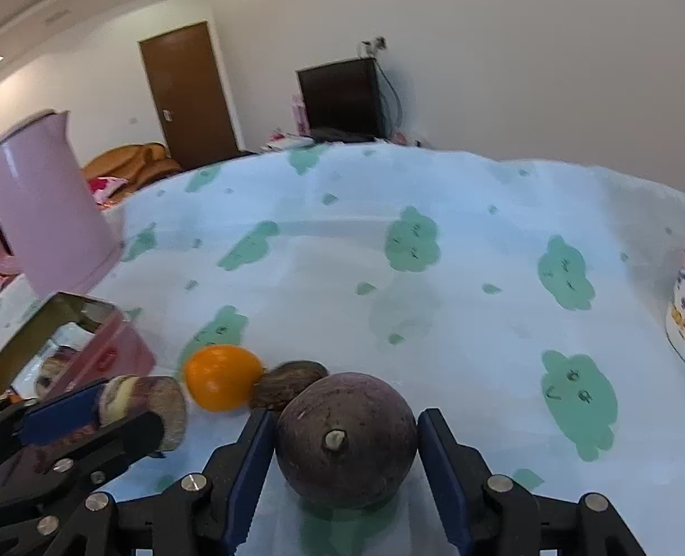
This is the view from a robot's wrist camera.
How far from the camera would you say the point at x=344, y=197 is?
About 30.1 cm.

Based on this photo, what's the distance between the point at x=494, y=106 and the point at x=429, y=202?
About 118.1 cm.

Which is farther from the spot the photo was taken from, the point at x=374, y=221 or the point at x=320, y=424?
The point at x=374, y=221.

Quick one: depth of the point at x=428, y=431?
About 9.7 cm.

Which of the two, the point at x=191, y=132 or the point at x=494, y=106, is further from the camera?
The point at x=191, y=132.

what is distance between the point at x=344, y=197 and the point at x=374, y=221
About 3.9 cm.

